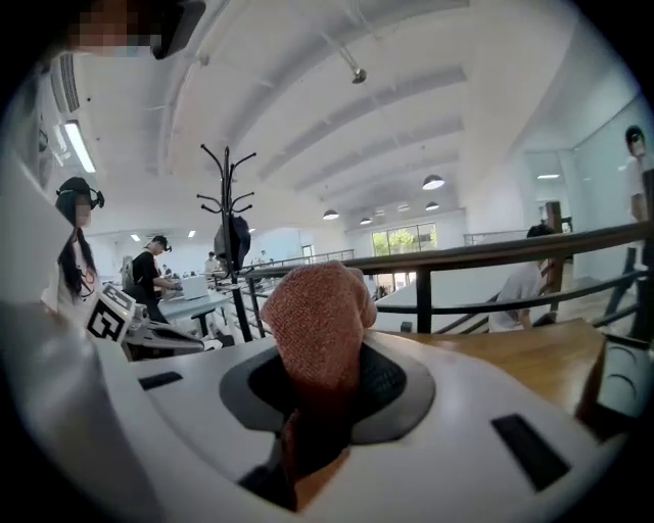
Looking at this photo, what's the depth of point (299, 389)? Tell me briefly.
The depth is 6.8 centimetres.
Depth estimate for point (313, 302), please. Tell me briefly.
7.0 centimetres from the camera.
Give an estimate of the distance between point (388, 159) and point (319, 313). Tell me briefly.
Close to 535.1 centimetres.
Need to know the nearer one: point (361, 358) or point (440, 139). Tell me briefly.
Looks like point (361, 358).
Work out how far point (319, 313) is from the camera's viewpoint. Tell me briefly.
About 6.9 centimetres from the camera.
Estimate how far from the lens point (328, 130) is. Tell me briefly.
Point (328, 130) sits about 298.2 centimetres away.
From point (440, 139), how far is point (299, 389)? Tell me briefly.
About 524.4 centimetres.
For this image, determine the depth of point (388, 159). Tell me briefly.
Roughly 411.7 centimetres.
